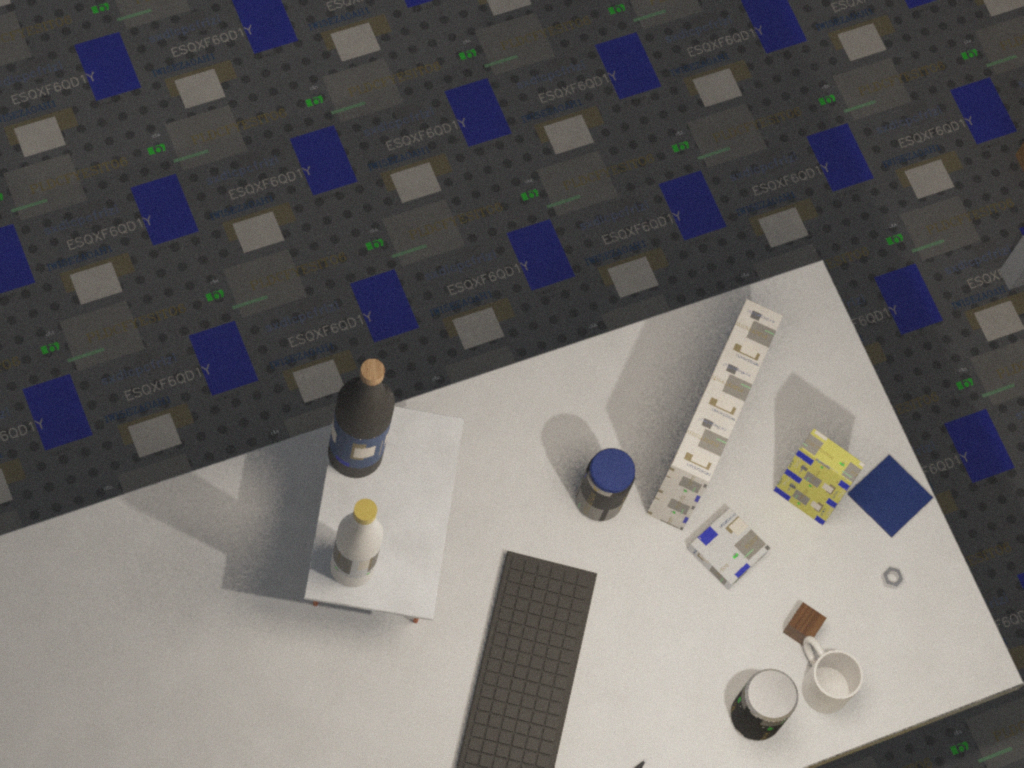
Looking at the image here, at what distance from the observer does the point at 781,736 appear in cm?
395.5

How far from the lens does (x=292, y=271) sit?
514.0 cm

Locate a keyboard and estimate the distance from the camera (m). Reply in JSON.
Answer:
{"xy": [527, 665], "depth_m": 3.930}

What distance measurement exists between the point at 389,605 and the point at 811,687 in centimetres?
59.6

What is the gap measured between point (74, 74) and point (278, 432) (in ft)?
2.586

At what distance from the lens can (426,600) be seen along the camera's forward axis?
3.846 metres

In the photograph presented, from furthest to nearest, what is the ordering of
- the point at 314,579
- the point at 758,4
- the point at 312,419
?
1. the point at 758,4
2. the point at 312,419
3. the point at 314,579

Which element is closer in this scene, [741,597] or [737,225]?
[741,597]

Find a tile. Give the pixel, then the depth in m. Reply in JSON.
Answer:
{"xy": [890, 495], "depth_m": 4.103}

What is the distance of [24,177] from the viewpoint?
5143 mm

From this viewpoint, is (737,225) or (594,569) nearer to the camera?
(594,569)

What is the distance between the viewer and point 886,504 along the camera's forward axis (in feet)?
13.442

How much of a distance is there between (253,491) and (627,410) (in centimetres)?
55.1

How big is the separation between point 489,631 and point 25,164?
5.409ft

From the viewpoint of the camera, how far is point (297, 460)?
4017 mm

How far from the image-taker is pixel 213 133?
5.223m

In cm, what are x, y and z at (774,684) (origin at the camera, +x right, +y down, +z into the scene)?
(35.5, 40.6, 386.6)

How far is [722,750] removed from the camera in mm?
3937

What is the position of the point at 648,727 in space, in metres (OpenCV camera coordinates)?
(0.188, 0.473, 3.936)
